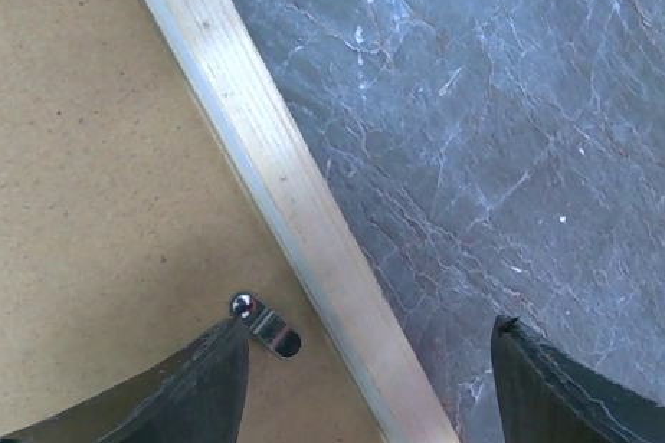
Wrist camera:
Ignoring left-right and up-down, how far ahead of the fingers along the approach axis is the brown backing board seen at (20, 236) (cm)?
~0.5 cm
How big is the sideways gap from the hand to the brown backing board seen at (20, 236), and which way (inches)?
left by 2.9 in
